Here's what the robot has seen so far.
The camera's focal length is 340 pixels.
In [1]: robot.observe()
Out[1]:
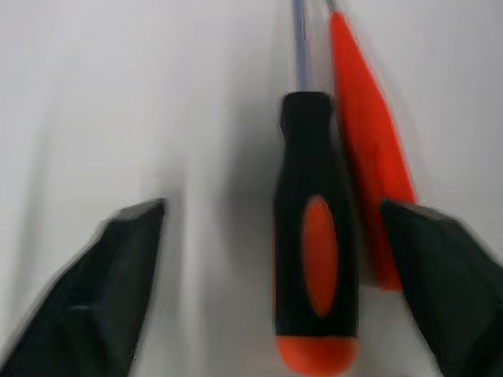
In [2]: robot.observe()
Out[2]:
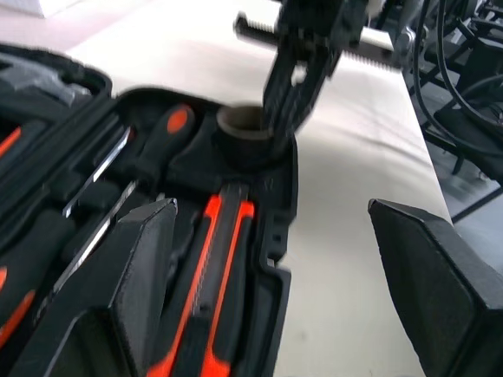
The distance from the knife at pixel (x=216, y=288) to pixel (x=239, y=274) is 1.4 cm.
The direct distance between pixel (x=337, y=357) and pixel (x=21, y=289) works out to 14.1 cm.
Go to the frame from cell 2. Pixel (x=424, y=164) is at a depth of 31.5 cm.
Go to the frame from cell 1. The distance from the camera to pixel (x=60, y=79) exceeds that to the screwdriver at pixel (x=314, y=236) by 4.0 cm.
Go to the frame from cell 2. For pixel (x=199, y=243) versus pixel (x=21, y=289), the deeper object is pixel (x=199, y=243).
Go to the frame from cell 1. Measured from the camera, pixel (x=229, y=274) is 10.5 cm away.
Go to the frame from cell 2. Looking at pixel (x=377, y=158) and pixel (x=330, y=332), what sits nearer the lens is pixel (x=330, y=332).
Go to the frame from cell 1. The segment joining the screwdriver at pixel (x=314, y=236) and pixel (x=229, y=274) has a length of 3.0 cm.
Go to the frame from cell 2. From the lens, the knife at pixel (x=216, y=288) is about 15.4 cm away.
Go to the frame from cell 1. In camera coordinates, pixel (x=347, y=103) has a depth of 12.0 cm.
